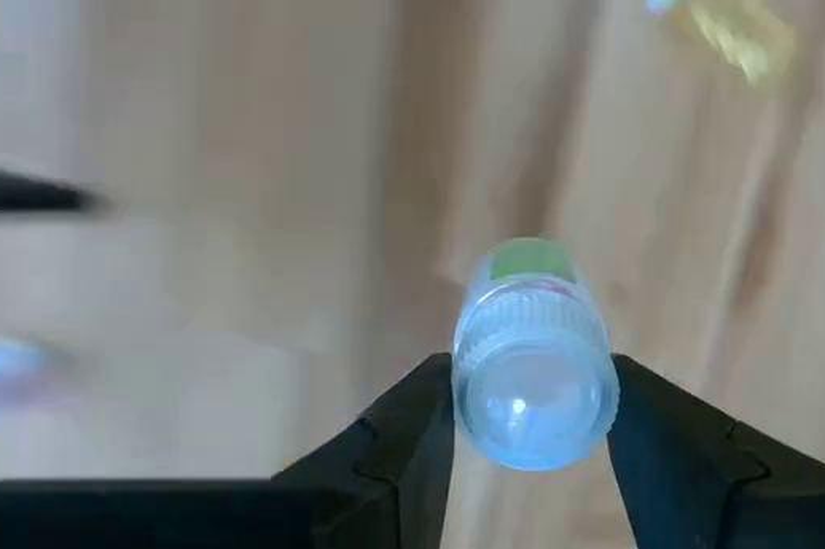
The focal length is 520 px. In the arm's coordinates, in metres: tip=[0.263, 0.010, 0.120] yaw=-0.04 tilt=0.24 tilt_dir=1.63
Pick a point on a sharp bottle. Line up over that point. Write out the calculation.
Sharp bottle: pixel (531, 362)
Spot straight below the gripper: (538, 380)
Offset right in the image ~ -0.003 m
Offset up in the image ~ 0.010 m
Image right, in the arm's axes = (cos(yaw), sin(yaw)) = (cos(-0.04), sin(-0.04)) = (0.999, -0.040)
Image up, in the arm's axes = (-sin(yaw), cos(yaw)) = (0.040, 0.999)
Move = offset right * image right + offset up * image up = -0.003 * (0.999, -0.040) + 0.010 * (0.040, 0.999) = (-0.003, 0.010) m
Goal = tip + move = (0.263, 0.010) + (-0.003, 0.010) = (0.260, 0.020) m
Length of the move = sqrt((-0.003)**2 + 0.010**2) = 0.010 m
Lined up already (within 0.02 m)? 0.010 < 0.02, so yes
